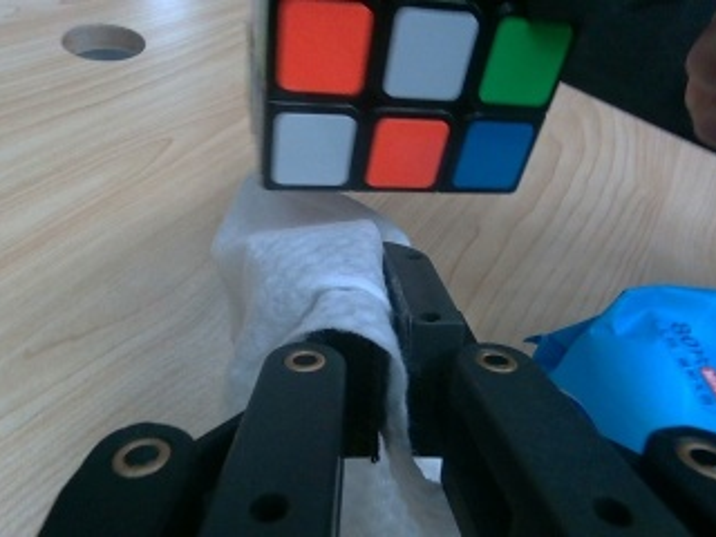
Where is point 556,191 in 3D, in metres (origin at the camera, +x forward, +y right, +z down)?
(0.300, 0.119, -0.047)

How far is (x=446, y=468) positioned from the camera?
0.253 feet

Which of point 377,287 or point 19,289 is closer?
point 377,287

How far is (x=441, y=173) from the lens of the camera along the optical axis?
0.100 metres

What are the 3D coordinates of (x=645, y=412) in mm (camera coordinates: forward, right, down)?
(129, 74, 37)

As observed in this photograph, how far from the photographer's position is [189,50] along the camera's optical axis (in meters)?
0.314

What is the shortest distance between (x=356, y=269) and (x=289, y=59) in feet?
0.134

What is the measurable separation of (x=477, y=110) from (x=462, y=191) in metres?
0.018

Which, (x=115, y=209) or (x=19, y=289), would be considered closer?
(x=19, y=289)

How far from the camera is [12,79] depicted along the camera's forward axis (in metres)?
0.255

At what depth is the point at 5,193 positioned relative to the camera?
0.664 ft

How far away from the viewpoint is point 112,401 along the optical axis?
6.17 inches

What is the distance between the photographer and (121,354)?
0.168m

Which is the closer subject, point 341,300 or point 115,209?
point 341,300

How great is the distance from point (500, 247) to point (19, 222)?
0.223m

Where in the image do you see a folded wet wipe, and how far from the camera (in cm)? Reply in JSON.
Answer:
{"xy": [300, 280], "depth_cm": 9.5}

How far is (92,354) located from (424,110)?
14.3cm

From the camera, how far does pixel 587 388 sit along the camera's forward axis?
5.60 inches
